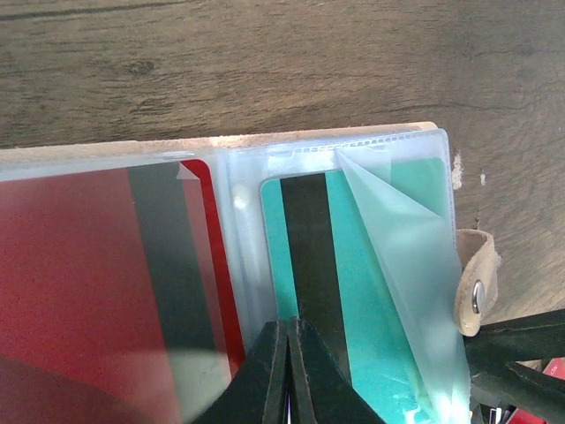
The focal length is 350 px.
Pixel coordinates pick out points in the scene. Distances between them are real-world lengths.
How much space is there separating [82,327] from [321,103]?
0.283ft

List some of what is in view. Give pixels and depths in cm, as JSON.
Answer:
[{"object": "teal card", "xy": [371, 300], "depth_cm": 10.3}]

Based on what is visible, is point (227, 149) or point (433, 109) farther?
point (433, 109)

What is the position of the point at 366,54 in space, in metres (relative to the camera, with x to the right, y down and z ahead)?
(0.027, -0.054, 0.115)

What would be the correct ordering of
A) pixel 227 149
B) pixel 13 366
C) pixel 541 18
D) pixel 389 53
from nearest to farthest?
1. pixel 13 366
2. pixel 227 149
3. pixel 389 53
4. pixel 541 18

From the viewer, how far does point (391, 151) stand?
0.347 ft

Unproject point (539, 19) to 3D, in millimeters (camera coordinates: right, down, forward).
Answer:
(120, -92, 162)

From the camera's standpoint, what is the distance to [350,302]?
10.1 centimetres

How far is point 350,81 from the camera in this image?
0.112m

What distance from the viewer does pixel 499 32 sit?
0.484 ft

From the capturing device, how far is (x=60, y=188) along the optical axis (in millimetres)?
68

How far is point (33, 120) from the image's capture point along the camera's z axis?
0.241 feet

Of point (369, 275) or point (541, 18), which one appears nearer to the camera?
point (369, 275)

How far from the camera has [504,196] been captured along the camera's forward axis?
151 millimetres

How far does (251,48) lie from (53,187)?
6.2cm

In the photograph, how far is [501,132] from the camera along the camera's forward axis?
0.491 feet

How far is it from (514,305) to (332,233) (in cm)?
11.4

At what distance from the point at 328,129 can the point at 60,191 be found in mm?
74
